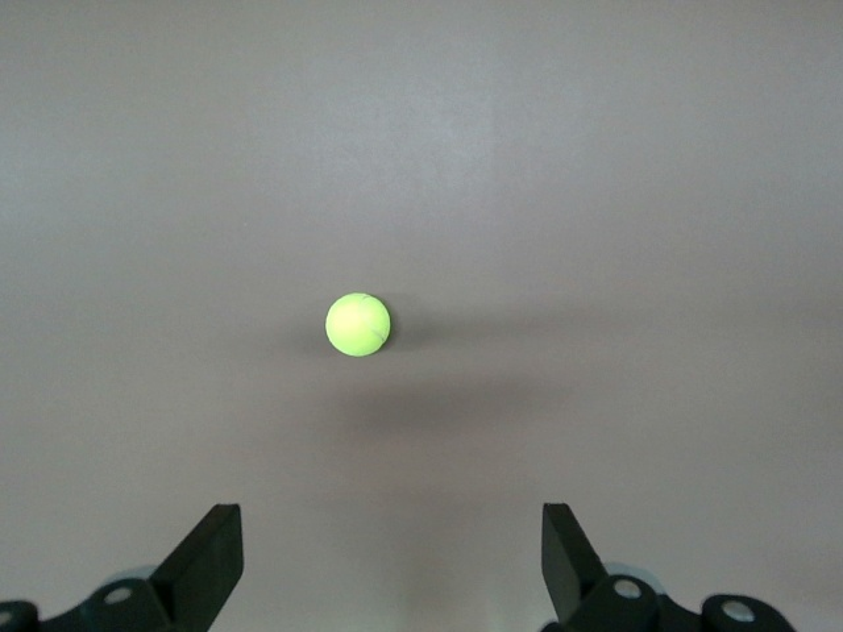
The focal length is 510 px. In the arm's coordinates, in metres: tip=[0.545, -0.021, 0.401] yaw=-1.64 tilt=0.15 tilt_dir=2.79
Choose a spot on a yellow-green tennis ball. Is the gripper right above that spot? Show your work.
Yellow-green tennis ball: pixel (358, 316)
Going straight down, the gripper lands at: (431, 295)
Offset right in the image ≈ -0.070 m
Offset up in the image ≈ -0.012 m
Image right, in the arm's axes = (cos(yaw), sin(yaw)) = (cos(-1.64), sin(-1.64)) = (-0.069, -0.998)
Image up, in the arm's axes = (-sin(yaw), cos(yaw)) = (0.998, -0.069)
Move = offset right × image right + offset up × image up = -0.070 × (-0.069, -0.998) + (-0.012) × (0.998, -0.069) = (-0.007, 0.071) m
New position = tip + move = (0.545, -0.021) + (-0.007, 0.071) = (0.538, 0.050) m
Distance to move = √((-0.007)² + 0.071²) = 0.071 m
Lined up (within 0.02 m)? 0.071 ≥ 0.02, so no
